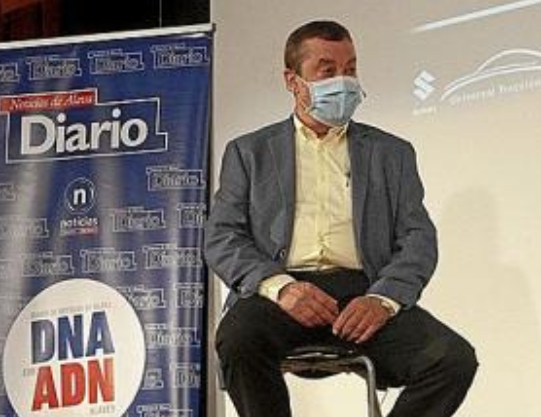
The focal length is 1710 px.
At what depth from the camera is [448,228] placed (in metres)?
4.50

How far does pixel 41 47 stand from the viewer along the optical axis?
200 inches

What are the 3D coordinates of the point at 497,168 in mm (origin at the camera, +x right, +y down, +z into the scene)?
(586, -104, 4411)

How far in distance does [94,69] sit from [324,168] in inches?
64.4

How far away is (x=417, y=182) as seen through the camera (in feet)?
11.6

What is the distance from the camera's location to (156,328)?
188 inches

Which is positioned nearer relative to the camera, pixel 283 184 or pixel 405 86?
pixel 283 184

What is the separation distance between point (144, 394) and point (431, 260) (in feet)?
5.08

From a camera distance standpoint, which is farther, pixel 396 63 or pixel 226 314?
pixel 396 63

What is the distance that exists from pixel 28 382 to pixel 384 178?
1.77m

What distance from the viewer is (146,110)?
4.91 m

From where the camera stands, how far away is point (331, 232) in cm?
346

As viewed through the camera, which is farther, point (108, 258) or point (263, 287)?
point (108, 258)

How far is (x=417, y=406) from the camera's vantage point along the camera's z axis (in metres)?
3.34

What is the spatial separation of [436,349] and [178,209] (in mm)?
1655

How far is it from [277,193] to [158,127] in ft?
4.85

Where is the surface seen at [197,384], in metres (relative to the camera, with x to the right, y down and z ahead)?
(-0.20, 0.49, 4.71)

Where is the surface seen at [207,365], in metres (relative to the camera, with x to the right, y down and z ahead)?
(-0.19, 0.46, 5.05)

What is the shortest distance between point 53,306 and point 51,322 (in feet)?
0.15

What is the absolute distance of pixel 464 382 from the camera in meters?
3.33

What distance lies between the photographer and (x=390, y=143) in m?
3.52
